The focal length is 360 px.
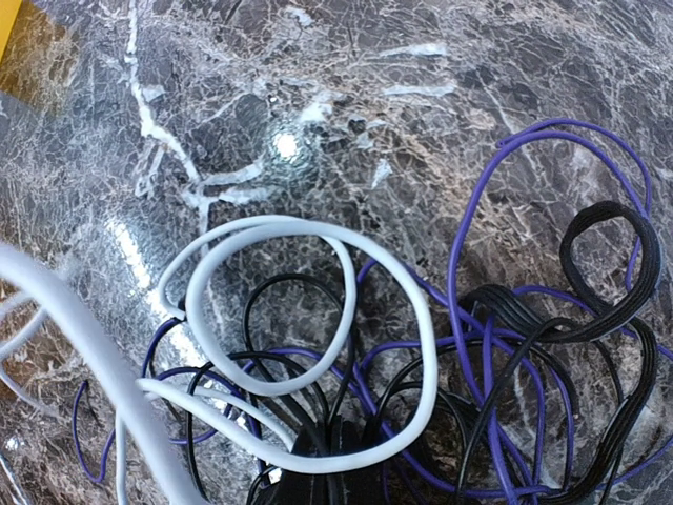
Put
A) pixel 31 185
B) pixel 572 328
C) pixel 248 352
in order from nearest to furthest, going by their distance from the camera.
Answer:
1. pixel 572 328
2. pixel 248 352
3. pixel 31 185

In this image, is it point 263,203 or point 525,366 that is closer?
point 525,366

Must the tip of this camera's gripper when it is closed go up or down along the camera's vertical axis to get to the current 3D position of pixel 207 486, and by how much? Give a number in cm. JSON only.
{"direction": "down", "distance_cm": 3.0}

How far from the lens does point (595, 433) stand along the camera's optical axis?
3.14 inches

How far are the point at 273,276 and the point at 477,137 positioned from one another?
7.5 centimetres

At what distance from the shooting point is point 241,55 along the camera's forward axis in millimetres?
122

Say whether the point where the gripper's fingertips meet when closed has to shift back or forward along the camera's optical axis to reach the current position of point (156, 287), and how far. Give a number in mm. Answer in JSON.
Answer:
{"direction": "forward", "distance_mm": 23}

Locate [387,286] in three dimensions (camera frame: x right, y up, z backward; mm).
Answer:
(17, -9, -100)

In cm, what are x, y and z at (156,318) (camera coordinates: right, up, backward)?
(-5.9, -2.3, -11.5)

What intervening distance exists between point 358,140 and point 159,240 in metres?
0.076

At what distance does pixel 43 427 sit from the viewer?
0.408 ft

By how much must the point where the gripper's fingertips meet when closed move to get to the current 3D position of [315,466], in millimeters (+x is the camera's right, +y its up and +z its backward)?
(-3, 8, 27)

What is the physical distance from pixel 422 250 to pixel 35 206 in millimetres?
180

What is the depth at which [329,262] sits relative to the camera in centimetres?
10.4

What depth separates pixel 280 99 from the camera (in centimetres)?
11.5

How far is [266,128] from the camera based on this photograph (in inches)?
4.51

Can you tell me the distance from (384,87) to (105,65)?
140 mm

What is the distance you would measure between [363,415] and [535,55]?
13.1cm

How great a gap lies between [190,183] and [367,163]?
61 millimetres

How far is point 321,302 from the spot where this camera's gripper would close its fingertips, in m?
0.039

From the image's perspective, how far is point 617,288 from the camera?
3.31 inches

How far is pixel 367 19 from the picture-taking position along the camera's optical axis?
0.112m

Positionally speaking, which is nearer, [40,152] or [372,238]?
[372,238]

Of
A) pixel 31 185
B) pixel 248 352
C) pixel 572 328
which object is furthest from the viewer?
pixel 31 185

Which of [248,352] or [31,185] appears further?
[31,185]

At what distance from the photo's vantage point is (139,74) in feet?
0.438

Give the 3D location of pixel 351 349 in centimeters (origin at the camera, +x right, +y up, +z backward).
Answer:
(0.7, -2.7, -9.8)
